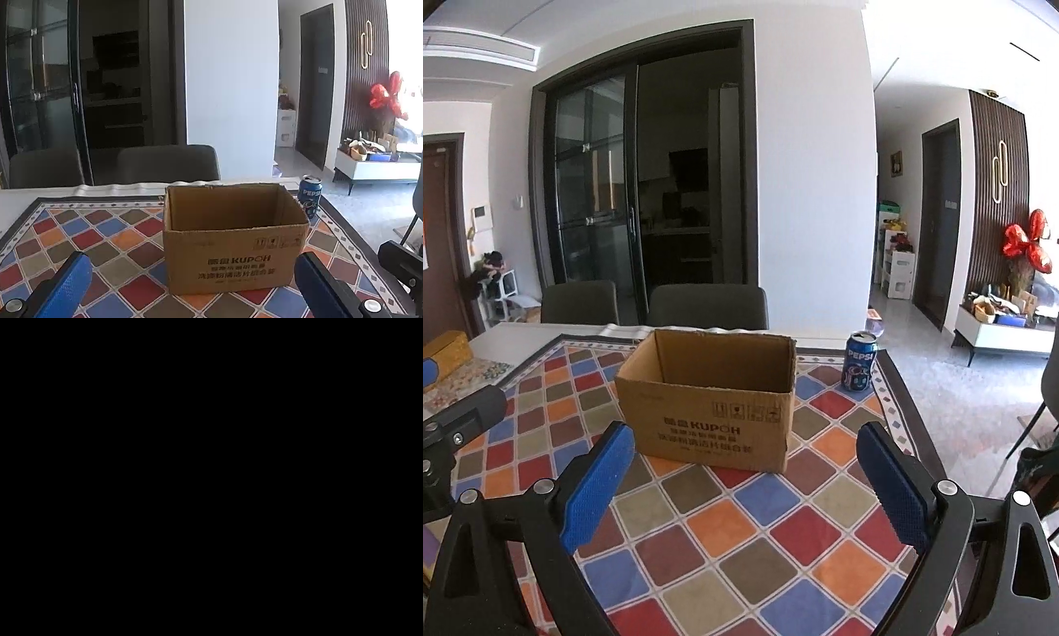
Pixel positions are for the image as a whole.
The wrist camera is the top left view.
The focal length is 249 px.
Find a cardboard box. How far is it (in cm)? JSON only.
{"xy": [231, 240], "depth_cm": 35.6}
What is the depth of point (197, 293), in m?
0.41
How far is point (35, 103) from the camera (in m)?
1.52
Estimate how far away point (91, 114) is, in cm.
332.0
